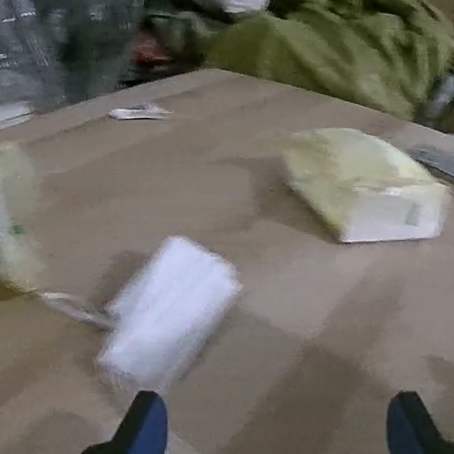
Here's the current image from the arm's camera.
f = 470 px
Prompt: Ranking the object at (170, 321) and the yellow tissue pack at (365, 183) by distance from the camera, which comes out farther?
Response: the yellow tissue pack

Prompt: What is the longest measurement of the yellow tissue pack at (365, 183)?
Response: approximately 13.2cm

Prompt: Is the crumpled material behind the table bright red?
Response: No, it's mostly olive green.

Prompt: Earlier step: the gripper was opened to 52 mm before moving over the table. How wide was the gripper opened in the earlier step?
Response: The gripper was opened to 52 mm.

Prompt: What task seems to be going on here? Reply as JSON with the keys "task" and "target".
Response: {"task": "reaching toward items on a table, perhaps to pick one up", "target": "possibly the white folded item"}

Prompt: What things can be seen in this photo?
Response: There is a brown tabletop with a white folded item, yellowish packs and a small white packet on it, with green fabric-like material and clear plastic behind it and two dark gripper tips in front.

